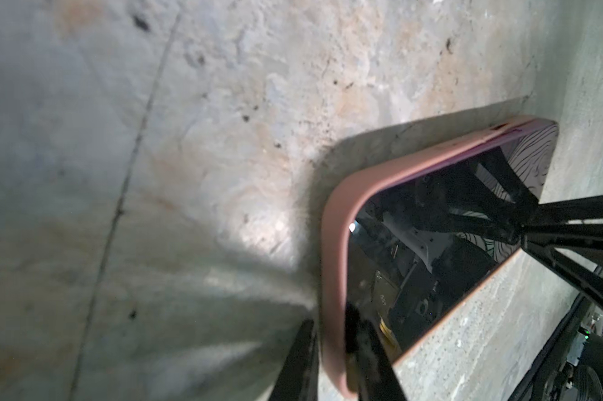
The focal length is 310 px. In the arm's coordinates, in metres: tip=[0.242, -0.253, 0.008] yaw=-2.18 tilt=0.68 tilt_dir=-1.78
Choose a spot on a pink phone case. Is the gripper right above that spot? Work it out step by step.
Pink phone case: pixel (398, 170)
Going straight down, the gripper lands at: (329, 337)
Offset right in the image ≈ 0.019 m
Offset up in the image ≈ 0.048 m
Image right, in the arm's axes = (cos(yaw), sin(yaw)) = (cos(-2.18), sin(-2.18)) = (-0.572, -0.820)
Image up, in the arm's axes = (-sin(yaw), cos(yaw)) = (0.820, -0.572)
Move = offset right × image right + offset up × image up = 0.019 × (-0.572, -0.820) + 0.048 × (0.820, -0.572) = (0.028, -0.043) m
Goal = tip + move = (0.242, -0.253) + (0.028, -0.043) = (0.270, -0.296) m
Length of the move = √(0.028² + (-0.043)²) = 0.051 m
Lined up (within 0.02 m)? 0.051 ≥ 0.02, so no
